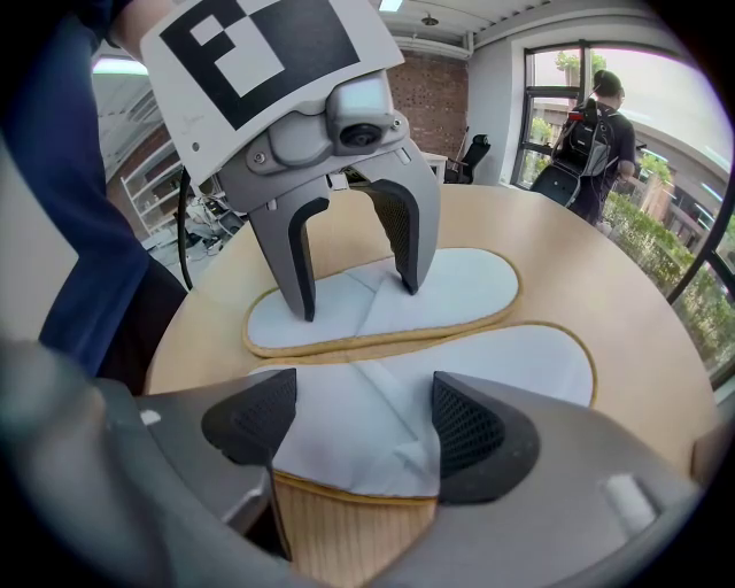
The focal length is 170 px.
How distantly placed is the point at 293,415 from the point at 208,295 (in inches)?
7.97

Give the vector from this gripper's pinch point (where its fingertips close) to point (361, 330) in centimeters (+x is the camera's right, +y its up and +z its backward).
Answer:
(0.4, 2.1, -2.0)

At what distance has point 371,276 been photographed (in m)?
0.167

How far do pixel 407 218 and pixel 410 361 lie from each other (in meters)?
0.094

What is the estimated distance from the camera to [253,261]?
227 mm

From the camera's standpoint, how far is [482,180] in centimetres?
222.7

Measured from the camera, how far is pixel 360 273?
0.559ft

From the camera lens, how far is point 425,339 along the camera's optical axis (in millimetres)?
117

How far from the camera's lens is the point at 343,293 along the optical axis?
0.509 feet

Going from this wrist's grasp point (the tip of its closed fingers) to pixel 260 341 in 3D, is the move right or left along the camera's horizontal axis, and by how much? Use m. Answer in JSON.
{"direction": "left", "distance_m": 0.081}

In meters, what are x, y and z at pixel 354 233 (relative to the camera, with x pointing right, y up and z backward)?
(-0.017, 0.079, -0.248)

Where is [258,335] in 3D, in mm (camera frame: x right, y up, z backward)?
(-92, -42, -132)

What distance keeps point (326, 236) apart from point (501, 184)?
9.683 feet

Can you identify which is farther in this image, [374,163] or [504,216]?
[504,216]

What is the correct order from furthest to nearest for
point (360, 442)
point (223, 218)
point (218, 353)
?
point (223, 218), point (218, 353), point (360, 442)

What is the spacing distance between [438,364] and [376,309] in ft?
0.203

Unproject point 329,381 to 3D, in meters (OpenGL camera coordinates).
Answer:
(-0.023, -0.059, -0.099)

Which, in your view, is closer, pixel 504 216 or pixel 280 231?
pixel 280 231

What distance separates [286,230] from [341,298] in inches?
3.00

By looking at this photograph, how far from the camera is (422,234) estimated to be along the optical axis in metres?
0.113

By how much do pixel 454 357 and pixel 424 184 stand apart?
0.113m

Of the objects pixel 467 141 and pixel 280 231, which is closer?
pixel 280 231

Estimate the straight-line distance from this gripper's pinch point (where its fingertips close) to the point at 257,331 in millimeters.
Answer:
94

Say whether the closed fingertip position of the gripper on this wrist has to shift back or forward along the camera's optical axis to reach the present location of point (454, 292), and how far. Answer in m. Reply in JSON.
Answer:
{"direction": "forward", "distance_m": 0.034}

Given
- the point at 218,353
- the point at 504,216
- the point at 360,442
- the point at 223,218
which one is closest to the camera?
the point at 360,442

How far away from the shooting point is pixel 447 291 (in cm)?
14.3

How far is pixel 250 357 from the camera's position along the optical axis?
0.400 feet
